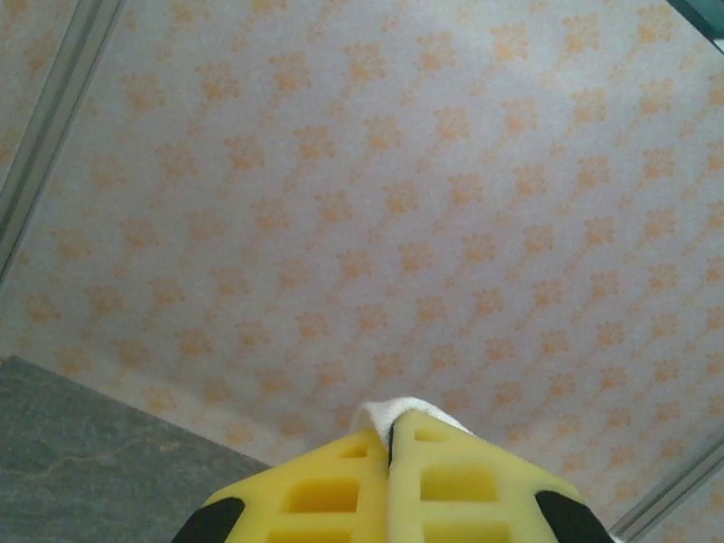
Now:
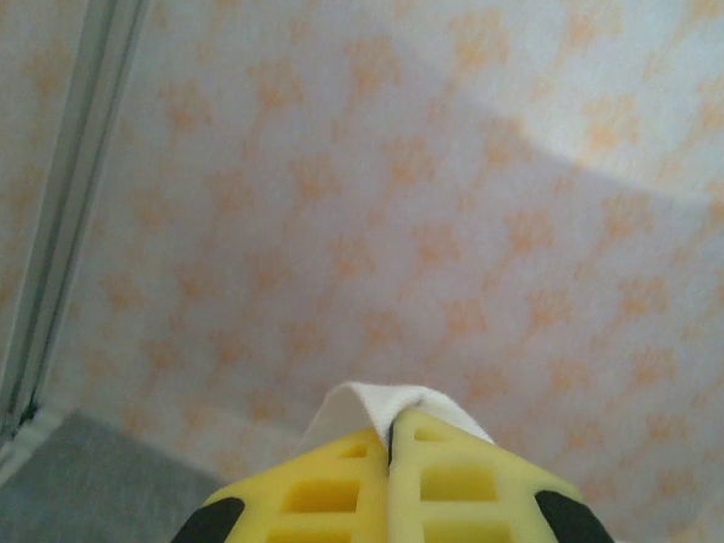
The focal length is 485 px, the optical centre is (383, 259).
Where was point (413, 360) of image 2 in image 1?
[317, 298]
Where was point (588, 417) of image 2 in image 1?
[447, 341]
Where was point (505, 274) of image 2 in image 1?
[386, 229]
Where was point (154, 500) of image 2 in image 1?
[92, 425]
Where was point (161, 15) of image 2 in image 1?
[130, 19]
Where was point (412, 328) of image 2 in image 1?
[317, 272]
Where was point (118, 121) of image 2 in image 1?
[85, 97]
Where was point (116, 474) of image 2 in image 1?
[56, 405]
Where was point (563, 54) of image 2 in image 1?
[422, 74]
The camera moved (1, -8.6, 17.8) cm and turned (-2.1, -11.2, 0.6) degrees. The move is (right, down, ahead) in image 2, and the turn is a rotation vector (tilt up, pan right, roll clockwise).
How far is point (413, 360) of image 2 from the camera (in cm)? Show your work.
Match in image 1: (317, 298)
Lens distortion: small
Corrected for the turn = (317, 298) rotated by (2.1, 11.2, -0.6) degrees = (413, 280)
Shift in y = 280 - 360 = -80 px
Pixels from centre = 280 - 259 = 21 px
Depth = (focal length * move down - pixels from centre * move ahead) / shift = (485 * (-8.6) - 21 * 17.8) / (-80) = (-4171 - 373.8) / (-80) = -4544.8 / (-80) = 56.8 cm
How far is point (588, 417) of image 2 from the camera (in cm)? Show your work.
Match in image 1: (447, 341)
Lens distortion: small
Corrected for the turn = (447, 341) rotated by (2.1, 11.2, -0.6) degrees = (547, 325)
Shift in y = 325 - 417 = -92 px
Pixels from centre = 325 - 259 = 66 px
Depth = (focal length * move down - pixels from centre * move ahead) / shift = (485 * (-8.6) - 66 * 17.8) / (-92) = (-4171 - 1174.8) / (-92) = -5345.8 / (-92) = 58.1 cm
